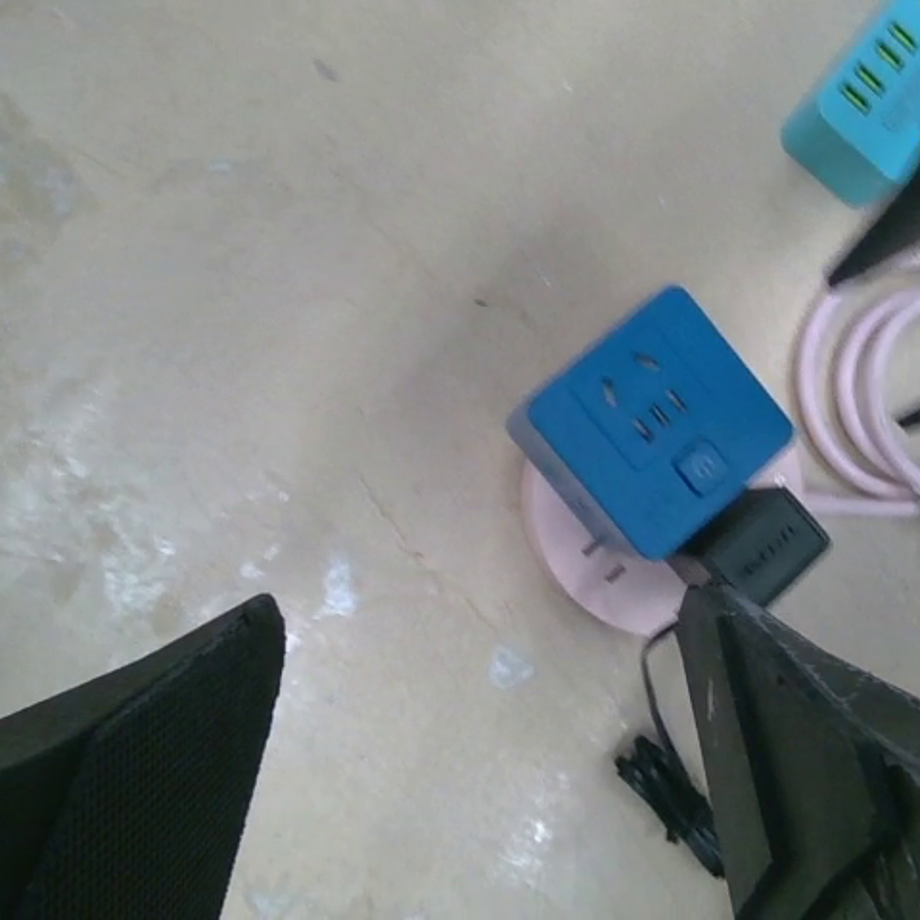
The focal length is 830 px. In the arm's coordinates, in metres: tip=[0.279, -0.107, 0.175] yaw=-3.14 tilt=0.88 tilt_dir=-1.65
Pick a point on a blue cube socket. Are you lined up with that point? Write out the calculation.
Blue cube socket: pixel (654, 426)
Spot straight below the gripper: (472, 546)
Gap right in the image ≈ 0.048 m
Gap up in the image ≈ 0.039 m
Image right, in the arm's axes = (cos(yaw), sin(yaw)) = (cos(-3.14), sin(-3.14)) = (-1.000, -0.002)
Image up, in the arm's axes = (-sin(yaw), cos(yaw)) = (0.002, -1.000)
Move = gap right * image right + gap up * image up = 0.048 * (-1.000, -0.002) + 0.039 * (0.002, -1.000) = (-0.048, -0.039) m
Target = tip + move = (0.279, -0.107) + (-0.048, -0.039) = (0.231, -0.146) m
Length of the move = sqrt((-0.048)^2 + (-0.039)^2) = 0.062 m
Lined up (within 0.02 m)? 0.062 >= 0.02, so no
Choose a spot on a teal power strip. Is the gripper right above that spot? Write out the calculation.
Teal power strip: pixel (863, 125)
Spot straight below the gripper: (472, 546)
Gap right in the image ≈ 0.141 m
Gap up in the image ≈ 0.157 m
Image right, in the arm's axes = (cos(yaw), sin(yaw)) = (cos(-3.14), sin(-3.14)) = (-1.000, -0.002)
Image up, in the arm's axes = (-sin(yaw), cos(yaw)) = (0.002, -1.000)
Move = gap right * image right + gap up * image up = 0.141 * (-1.000, -0.002) + 0.157 * (0.002, -1.000) = (-0.141, -0.157) m
Target = tip + move = (0.279, -0.107) + (-0.141, -0.157) = (0.138, -0.264) m
Length of the move = sqrt((-0.141)^2 + (-0.157)^2) = 0.211 m
Lined up (within 0.02 m)? 0.211 >= 0.02, so no
